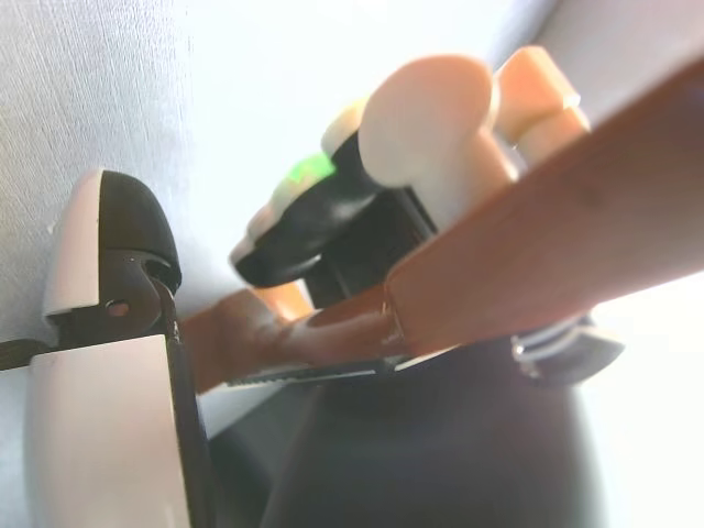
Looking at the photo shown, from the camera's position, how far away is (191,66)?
0.12m

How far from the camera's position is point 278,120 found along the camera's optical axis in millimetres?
159

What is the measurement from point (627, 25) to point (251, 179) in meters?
0.27

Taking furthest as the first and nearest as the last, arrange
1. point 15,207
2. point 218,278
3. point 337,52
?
point 218,278, point 337,52, point 15,207

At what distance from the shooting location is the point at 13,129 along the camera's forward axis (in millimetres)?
95

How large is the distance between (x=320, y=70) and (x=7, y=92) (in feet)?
0.35

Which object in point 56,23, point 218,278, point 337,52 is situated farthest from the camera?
point 218,278

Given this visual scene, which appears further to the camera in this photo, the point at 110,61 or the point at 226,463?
the point at 226,463

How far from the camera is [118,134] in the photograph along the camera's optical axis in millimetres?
117

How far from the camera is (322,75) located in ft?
0.52

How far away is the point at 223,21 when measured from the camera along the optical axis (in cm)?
11.3

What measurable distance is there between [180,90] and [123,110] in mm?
19

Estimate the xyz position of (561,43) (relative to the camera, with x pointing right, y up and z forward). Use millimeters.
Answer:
(141, 172, 263)

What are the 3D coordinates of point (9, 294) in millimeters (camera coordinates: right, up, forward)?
(-138, -8, 132)

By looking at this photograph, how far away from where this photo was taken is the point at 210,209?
0.17 meters

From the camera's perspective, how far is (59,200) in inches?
4.68

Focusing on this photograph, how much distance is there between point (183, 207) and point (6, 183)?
61mm

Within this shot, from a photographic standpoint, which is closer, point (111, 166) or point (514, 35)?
point (111, 166)

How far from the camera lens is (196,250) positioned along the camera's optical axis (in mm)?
188

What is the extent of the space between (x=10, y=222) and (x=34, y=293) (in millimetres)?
39

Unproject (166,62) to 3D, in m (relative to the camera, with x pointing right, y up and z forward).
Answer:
(-0.064, 0.066, 0.110)

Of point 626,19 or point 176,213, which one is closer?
point 176,213

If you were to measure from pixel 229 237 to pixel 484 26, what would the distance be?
0.644ft
